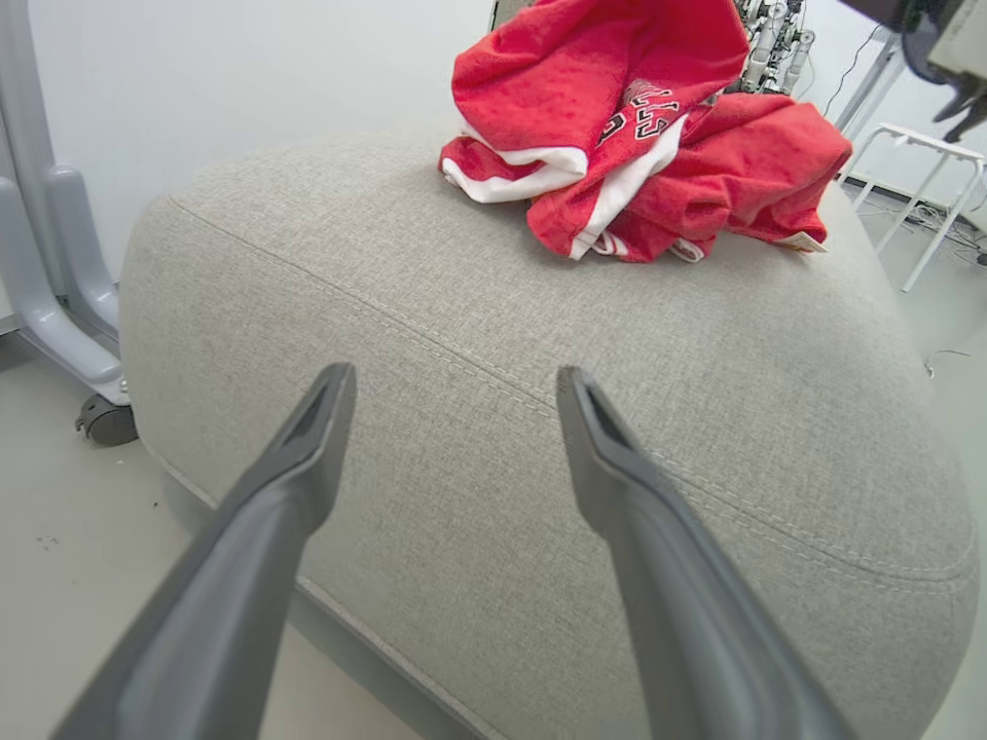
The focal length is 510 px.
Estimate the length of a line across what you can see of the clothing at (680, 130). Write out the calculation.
Physical size ≈ 22.4 cm
Edge pixels: (464, 130), (833, 130)
Size in pixels = 833 - 464 = 369 px
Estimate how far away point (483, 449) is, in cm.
23.1
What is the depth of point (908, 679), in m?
0.187
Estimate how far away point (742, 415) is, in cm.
22.2
